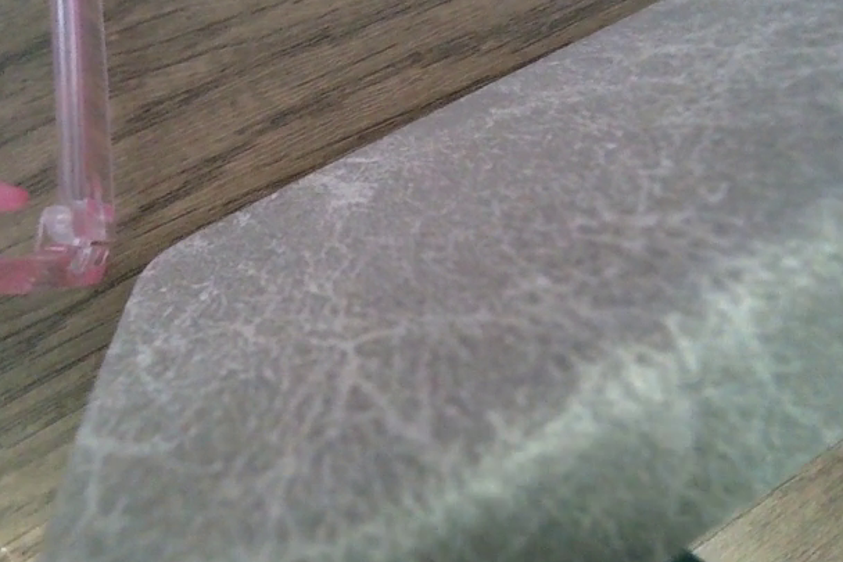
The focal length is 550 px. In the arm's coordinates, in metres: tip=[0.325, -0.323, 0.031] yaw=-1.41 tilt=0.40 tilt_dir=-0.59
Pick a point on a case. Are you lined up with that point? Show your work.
Case: pixel (36, 158)
Going straight down, the gripper lands at: (385, 396)
Offset right in the picture ≈ -0.060 m
Offset up in the picture ≈ 0.050 m
Picture right, in the arm's axes = (cos(yaw), sin(yaw)) = (cos(-1.41), sin(-1.41)) = (0.160, -0.987)
Picture up, in the arm's axes = (-sin(yaw), cos(yaw)) = (0.987, 0.160)
Move = offset right * picture right + offset up * picture up = -0.060 * (0.160, -0.987) + 0.050 * (0.987, 0.160) = (0.040, 0.067) m
Target = tip + move = (0.325, -0.323) + (0.040, 0.067) = (0.365, -0.256) m
Distance to move = sqrt(0.040^2 + 0.067^2) = 0.078 m
Lined up (within 0.02 m)? 0.078 >= 0.02, so no
